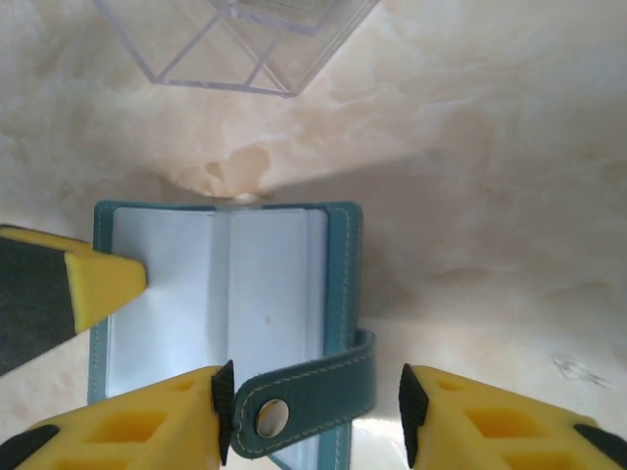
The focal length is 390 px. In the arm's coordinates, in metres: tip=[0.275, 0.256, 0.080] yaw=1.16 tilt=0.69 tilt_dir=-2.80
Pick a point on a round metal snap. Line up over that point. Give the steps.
Round metal snap: at (272, 416)
Spot straight below the gripper: (327, 377)
Offset right in the picture: about -0.006 m
Offset up in the picture: about -0.006 m
Picture right, in the arm's axes = (cos(yaw), sin(yaw)) = (cos(1.16), sin(1.16)) = (0.399, 0.917)
Picture up, in the arm's axes = (-sin(yaw), cos(yaw)) = (-0.917, 0.399)
Move = offset right * picture right + offset up * picture up = -0.006 * (0.399, 0.917) + (-0.006) * (-0.917, 0.399) = (0.003, -0.008) m
Goal = tip + move = (0.275, 0.256) + (0.003, -0.008) = (0.278, 0.248) m
Length of the move = sqrt(0.003^2 + (-0.008)^2) = 0.009 m
Lined up already (within 0.02 m)? 0.009 < 0.02, so yes
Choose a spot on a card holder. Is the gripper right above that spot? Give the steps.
Card holder: at (340, 230)
Spot straight below the gripper: (327, 377)
Offset right in the picture: about -0.011 m (measured in the arm's xy plane; from this camera angle, the point appears right of the landing spot)
Offset up in the picture: about 0.040 m
Picture right, in the arm's axes = (cos(yaw), sin(yaw)) = (cos(1.16), sin(1.16)) = (0.399, 0.917)
Picture up, in the arm's axes = (-sin(yaw), cos(yaw)) = (-0.917, 0.399)
Move = offset right * picture right + offset up * picture up = -0.011 * (0.399, 0.917) + 0.040 * (-0.917, 0.399) = (-0.041, 0.006) m
Goal = tip + move = (0.275, 0.256) + (-0.041, 0.006) = (0.234, 0.262) m
Length of the move = sqrt((-0.041)^2 + 0.006^2) = 0.041 m
Lined up (within 0.02 m)? 0.041 >= 0.02, so no
